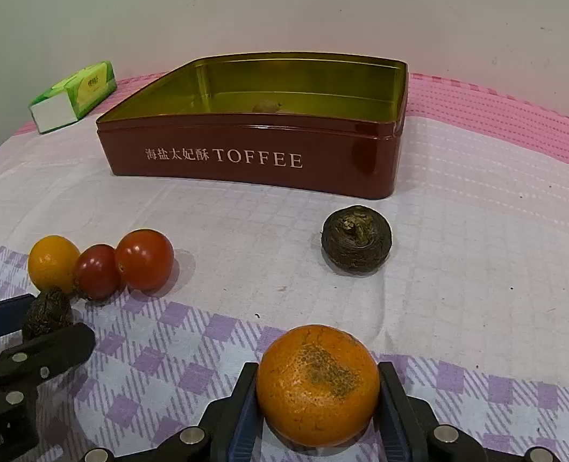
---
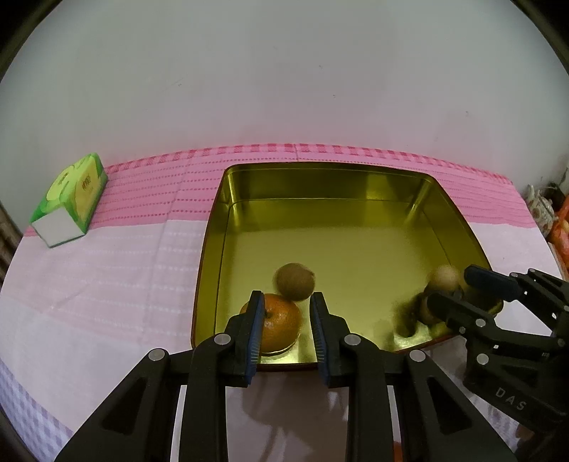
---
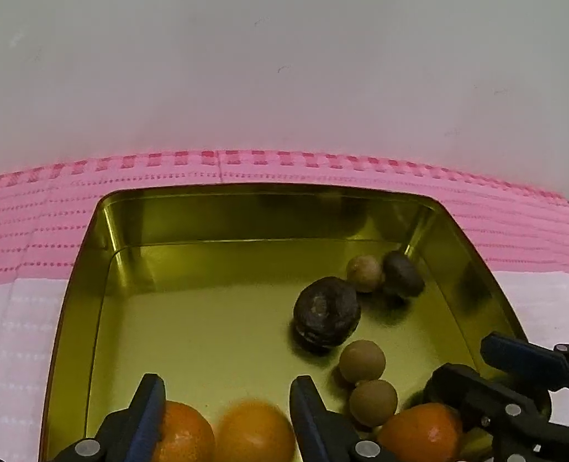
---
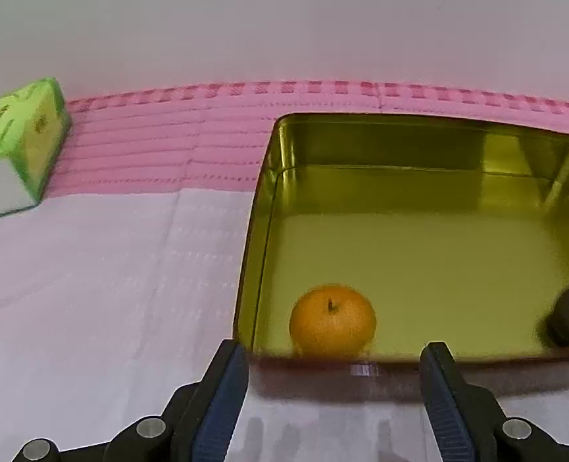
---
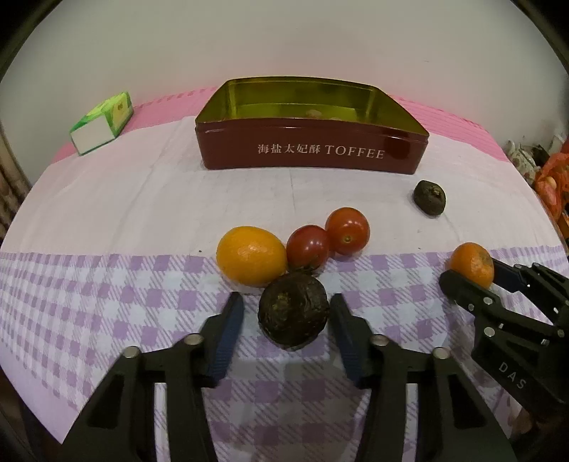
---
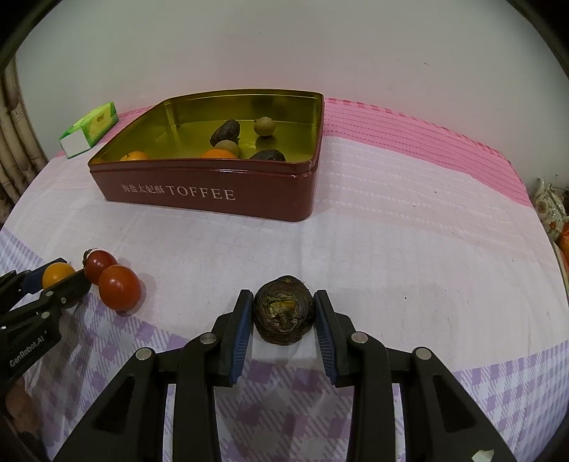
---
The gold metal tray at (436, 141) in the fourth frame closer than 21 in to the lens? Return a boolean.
true
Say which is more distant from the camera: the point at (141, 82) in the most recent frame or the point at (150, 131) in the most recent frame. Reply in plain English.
The farther one is the point at (141, 82) in the most recent frame.
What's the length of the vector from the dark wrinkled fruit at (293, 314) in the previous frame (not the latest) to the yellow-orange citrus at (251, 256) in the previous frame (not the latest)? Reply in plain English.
I get 1.4 in.
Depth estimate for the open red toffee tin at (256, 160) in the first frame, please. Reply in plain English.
It's roughly 8.0 in from the lens.
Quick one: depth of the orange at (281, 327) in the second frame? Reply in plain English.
4.8 in.
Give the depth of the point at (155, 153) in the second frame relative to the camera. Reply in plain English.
Estimated at 12.0 in.
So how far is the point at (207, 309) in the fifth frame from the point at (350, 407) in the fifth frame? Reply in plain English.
The distance is about 4.0 in.
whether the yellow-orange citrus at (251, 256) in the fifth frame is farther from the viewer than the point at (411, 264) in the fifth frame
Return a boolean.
false
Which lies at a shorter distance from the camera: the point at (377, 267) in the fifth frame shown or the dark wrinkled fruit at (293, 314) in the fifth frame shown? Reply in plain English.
Going with the dark wrinkled fruit at (293, 314) in the fifth frame shown.
